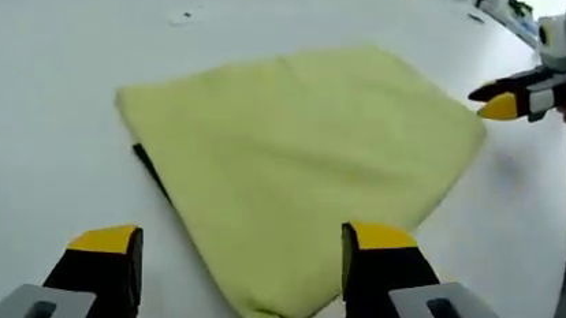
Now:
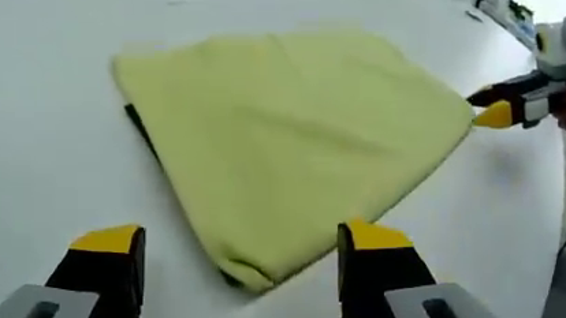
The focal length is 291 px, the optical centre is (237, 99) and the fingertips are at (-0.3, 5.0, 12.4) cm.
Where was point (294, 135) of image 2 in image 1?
[306, 168]
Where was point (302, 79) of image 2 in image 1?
[312, 105]
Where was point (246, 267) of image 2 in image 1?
[268, 315]
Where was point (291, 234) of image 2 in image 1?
[305, 270]
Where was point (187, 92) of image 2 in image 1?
[196, 126]
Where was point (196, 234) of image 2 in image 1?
[217, 285]
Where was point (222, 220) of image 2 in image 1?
[239, 265]
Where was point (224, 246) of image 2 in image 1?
[248, 298]
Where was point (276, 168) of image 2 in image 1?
[290, 205]
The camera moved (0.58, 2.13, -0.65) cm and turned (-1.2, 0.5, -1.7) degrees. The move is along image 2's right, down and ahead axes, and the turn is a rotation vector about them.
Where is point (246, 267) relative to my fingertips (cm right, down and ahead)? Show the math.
Match in image 1: (268, 315)
Lens distortion: too large to triangulate
Depth ≈ 12.6 cm
Right of the camera ≈ 0.4 cm
Down from the camera ≈ 8.3 cm
From the fingertips = (right, down, depth) − fingertips = (0.4, 8.3, 12.6) − (-0.3, 5.0, 12.4) = (0.7, 3.3, 0.2) cm
Would closing now pinch that exact spot? no
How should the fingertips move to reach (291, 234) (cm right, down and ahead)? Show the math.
Match in image 1: (305, 270)
Lens distortion: too large to triangulate
Depth ≈ 15.3 cm
Right of the camera ≈ 3.1 cm
Down from the camera ≈ 7.8 cm
From the fingertips = (right, down, depth) − fingertips = (3.1, 7.8, 15.3) − (-0.3, 5.0, 12.4) = (3.4, 2.8, 2.9) cm
Would closing now pinch that exact spot? no
